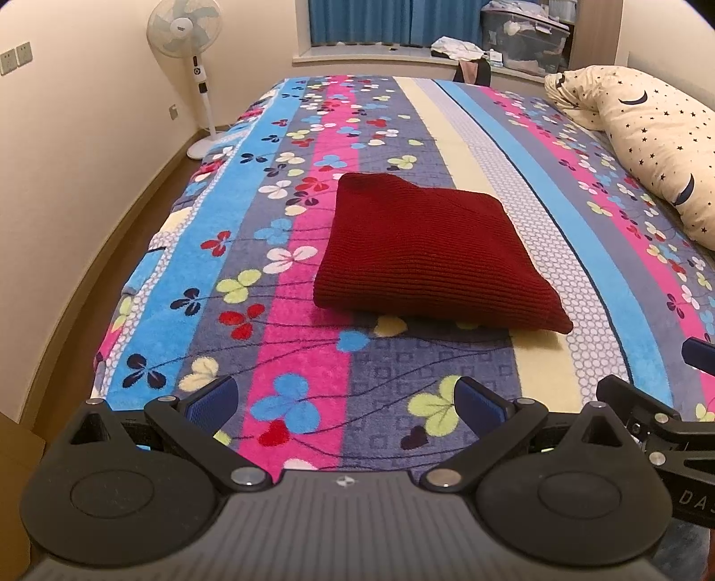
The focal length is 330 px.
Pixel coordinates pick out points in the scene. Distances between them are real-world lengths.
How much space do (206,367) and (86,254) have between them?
125.6 centimetres

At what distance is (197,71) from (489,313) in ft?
6.873

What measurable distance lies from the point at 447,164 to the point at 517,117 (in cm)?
69.9

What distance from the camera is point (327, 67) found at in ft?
5.768

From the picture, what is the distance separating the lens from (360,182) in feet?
1.669

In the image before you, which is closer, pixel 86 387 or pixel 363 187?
pixel 363 187

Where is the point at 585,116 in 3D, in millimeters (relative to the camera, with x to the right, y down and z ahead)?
(1124, -864, 1093)

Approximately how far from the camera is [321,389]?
1.217 feet

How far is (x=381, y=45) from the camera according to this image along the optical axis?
206.0cm

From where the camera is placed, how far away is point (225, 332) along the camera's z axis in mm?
418

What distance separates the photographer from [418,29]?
190.3 cm

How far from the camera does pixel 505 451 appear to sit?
67mm

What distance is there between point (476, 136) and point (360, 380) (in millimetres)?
856

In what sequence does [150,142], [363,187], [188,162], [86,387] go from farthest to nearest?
[188,162]
[150,142]
[86,387]
[363,187]

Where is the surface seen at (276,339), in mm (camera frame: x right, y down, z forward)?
(-90, 50, 413)

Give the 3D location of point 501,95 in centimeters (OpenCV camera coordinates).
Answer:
(75.6, -100.9, 129.1)

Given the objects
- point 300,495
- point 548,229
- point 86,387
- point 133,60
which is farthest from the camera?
point 133,60

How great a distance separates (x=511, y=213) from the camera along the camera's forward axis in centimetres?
60.1

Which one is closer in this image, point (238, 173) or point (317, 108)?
point (238, 173)

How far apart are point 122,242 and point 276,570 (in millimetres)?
1760

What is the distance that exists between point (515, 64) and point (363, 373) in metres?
2.426

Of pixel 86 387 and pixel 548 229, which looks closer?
pixel 548 229

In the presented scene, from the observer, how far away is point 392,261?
0.387 metres
